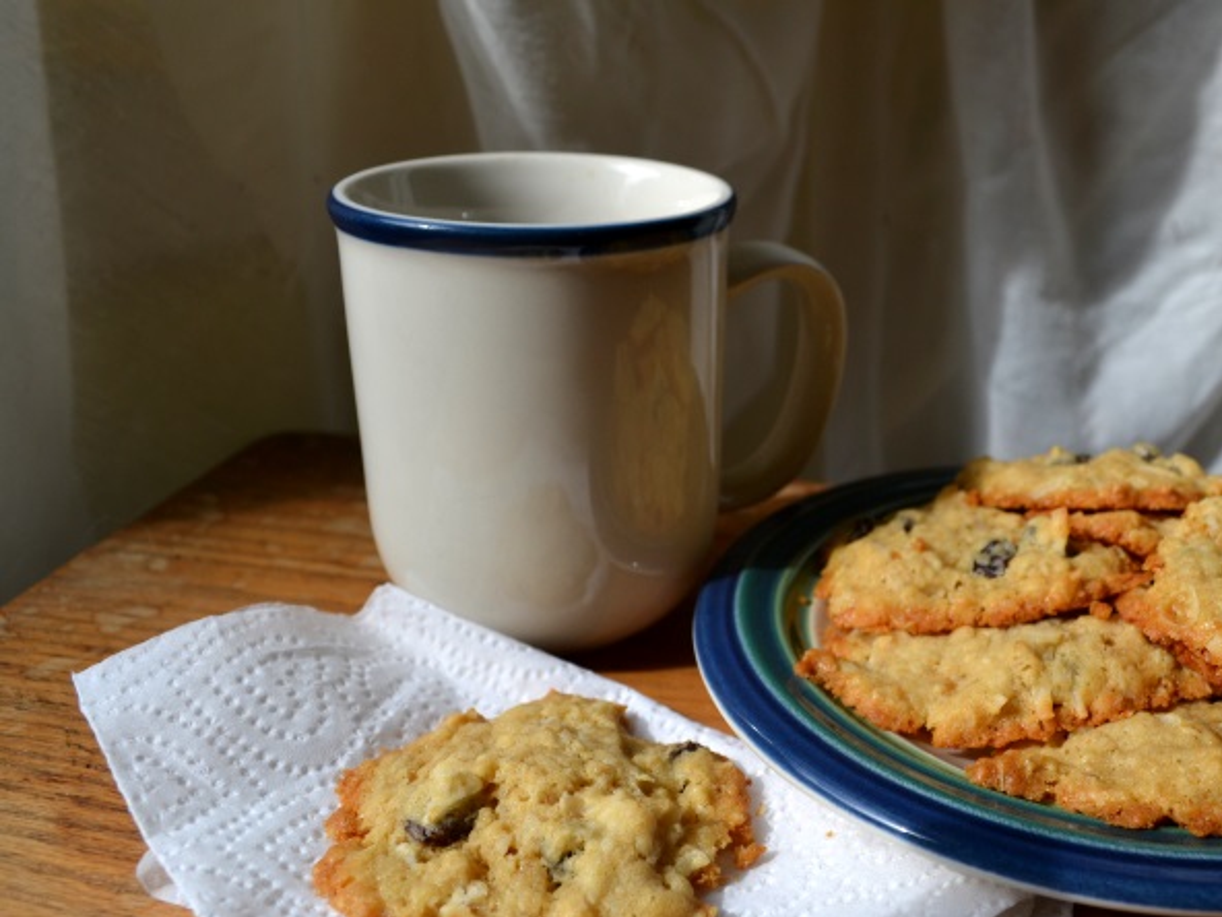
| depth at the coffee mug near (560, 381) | 0.368 m |
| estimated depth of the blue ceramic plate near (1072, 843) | 0.316 m |
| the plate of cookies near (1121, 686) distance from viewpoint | 0.349 m |
